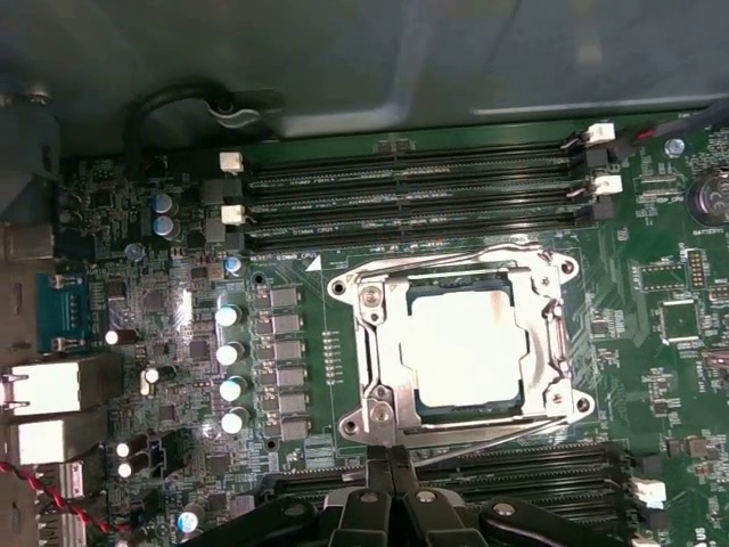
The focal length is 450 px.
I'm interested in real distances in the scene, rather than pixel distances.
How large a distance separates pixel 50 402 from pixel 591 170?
8.30 inches

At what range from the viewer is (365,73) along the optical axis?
0.150m

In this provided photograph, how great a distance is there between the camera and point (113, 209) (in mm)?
184

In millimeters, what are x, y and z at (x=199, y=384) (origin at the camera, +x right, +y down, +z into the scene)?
(-66, 42, 179)

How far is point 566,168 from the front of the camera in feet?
0.602

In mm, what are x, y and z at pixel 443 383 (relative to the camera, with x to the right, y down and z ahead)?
(30, 40, 173)

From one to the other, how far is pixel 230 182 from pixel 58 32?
66mm

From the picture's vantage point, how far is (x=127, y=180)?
0.608 ft

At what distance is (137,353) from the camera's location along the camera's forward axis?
0.179 meters

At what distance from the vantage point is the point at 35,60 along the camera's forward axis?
0.401 feet

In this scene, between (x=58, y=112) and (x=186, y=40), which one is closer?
(x=186, y=40)

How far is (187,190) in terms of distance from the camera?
0.607ft

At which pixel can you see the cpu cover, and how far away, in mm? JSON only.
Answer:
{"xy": [376, 341], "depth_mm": 176}

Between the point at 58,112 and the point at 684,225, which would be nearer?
the point at 58,112

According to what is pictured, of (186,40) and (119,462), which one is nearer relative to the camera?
(186,40)

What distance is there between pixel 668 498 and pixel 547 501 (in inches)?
1.98

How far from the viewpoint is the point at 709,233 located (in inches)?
7.35

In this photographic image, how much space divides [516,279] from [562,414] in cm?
5.6
